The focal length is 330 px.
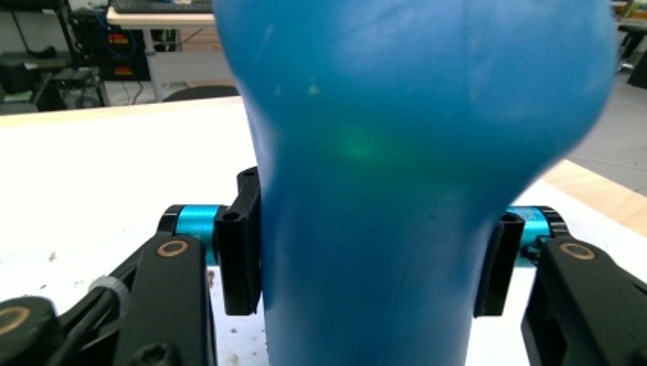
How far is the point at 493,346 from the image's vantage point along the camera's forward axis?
6.68 inches

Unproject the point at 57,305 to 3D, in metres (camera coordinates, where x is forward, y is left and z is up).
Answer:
(0.170, 0.138, -0.064)

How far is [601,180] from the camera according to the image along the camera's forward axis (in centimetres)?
37.8

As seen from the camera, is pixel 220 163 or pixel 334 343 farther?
pixel 220 163

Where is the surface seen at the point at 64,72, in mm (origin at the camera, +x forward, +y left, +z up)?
(1408, 1110, 474)

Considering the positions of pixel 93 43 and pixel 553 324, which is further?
pixel 93 43

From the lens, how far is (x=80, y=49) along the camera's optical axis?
7.077 feet

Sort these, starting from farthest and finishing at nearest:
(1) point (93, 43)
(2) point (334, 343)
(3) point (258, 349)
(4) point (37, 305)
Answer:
(1) point (93, 43) → (3) point (258, 349) → (2) point (334, 343) → (4) point (37, 305)

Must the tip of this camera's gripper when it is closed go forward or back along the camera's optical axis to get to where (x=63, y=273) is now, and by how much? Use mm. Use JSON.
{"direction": "forward", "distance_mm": 73}

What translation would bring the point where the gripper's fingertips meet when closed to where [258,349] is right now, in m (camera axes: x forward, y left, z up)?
(0.046, 0.041, -0.073)

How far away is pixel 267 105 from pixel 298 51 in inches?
0.43

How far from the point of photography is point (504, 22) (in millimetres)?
47

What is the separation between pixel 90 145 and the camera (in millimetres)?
310

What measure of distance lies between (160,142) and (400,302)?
0.318 metres

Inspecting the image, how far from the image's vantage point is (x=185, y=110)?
1.301 feet

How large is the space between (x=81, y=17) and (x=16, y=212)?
2497 mm

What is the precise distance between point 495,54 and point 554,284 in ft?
0.150

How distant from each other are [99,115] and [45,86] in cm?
123.0

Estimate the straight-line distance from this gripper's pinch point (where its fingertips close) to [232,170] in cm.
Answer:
20.3

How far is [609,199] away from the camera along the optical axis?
1.145 feet

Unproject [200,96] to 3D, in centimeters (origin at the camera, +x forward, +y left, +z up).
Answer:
(102.9, 38.3, 26.8)

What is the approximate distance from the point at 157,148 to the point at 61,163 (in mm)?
76

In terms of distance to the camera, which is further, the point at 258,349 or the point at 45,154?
the point at 45,154

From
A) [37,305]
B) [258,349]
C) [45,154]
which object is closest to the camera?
[37,305]

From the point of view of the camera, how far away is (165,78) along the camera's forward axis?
1561 mm

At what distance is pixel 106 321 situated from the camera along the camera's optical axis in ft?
0.199

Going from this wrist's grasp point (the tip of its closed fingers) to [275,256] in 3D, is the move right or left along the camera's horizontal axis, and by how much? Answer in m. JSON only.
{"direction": "left", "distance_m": 0.021}
